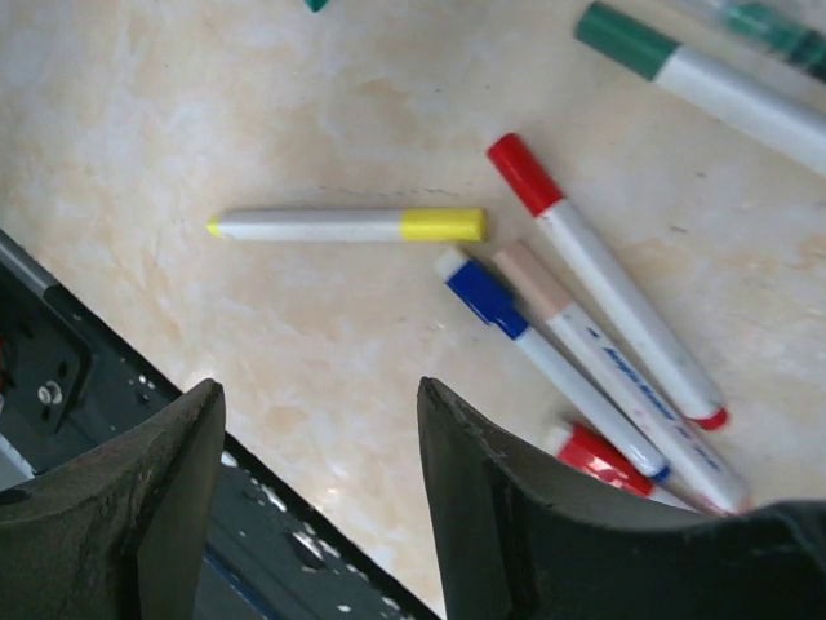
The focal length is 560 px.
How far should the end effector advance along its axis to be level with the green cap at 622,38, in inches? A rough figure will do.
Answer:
4 inches.
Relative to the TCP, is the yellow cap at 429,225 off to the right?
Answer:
Yes.
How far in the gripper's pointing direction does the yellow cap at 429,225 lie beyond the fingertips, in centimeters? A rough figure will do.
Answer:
8 centimeters.
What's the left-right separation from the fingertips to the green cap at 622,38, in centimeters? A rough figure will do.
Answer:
Right by 9 centimeters.
